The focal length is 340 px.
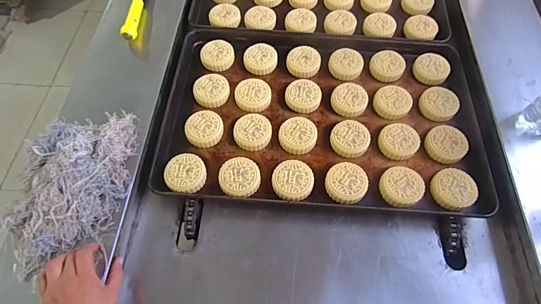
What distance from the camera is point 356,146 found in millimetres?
621

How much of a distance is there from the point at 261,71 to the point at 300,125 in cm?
16.8

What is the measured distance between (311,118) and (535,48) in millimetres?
517

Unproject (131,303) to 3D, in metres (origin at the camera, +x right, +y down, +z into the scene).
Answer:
(-0.219, 0.240, 0.531)

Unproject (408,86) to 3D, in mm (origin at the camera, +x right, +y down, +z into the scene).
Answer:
(292, -139, 713)

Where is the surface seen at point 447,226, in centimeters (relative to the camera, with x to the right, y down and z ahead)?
(30.6, 12.9, 58.2)

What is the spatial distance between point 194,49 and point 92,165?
0.342m

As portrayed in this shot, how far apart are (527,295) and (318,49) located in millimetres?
590

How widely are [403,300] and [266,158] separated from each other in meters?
0.328

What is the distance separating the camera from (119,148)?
0.575 meters

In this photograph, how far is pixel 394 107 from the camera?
666 mm

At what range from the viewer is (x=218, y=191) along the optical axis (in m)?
0.597

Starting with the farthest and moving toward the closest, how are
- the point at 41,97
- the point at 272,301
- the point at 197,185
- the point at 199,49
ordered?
the point at 41,97, the point at 199,49, the point at 197,185, the point at 272,301

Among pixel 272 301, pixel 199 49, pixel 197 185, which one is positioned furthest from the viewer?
pixel 199 49

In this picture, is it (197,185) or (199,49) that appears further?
(199,49)

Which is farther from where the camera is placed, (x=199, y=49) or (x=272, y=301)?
(x=199, y=49)

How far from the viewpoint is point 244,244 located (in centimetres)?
57.4

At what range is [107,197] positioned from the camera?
540 mm

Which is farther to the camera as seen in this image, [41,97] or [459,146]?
[41,97]

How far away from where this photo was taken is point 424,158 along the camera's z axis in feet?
2.093

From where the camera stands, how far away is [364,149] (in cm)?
62.2

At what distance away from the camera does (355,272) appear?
0.551m

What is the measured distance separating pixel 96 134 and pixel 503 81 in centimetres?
79.4
